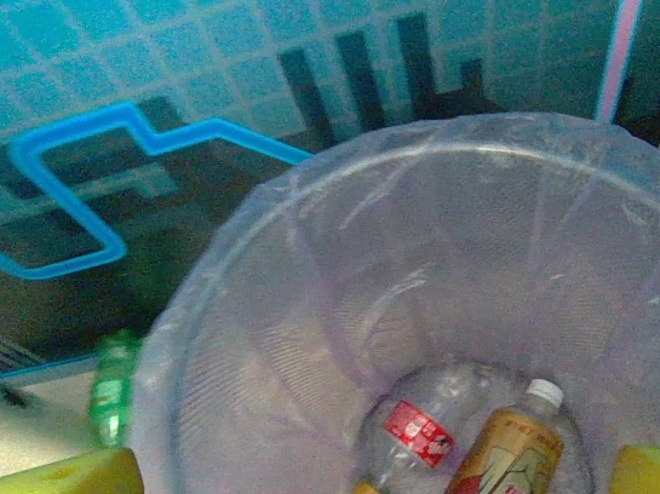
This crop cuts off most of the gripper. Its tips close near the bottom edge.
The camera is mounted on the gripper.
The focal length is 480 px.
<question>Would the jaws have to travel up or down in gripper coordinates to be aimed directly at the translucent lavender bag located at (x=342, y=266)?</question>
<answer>Down</answer>
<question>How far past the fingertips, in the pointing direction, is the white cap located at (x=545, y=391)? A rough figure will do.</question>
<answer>27 cm</answer>
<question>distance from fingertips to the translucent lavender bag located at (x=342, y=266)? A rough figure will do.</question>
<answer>23 cm</answer>
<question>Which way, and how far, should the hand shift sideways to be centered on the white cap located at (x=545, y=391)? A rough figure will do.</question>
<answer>Right 15 cm</answer>
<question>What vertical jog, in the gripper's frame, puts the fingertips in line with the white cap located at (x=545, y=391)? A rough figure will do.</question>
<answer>Down 19 cm</answer>
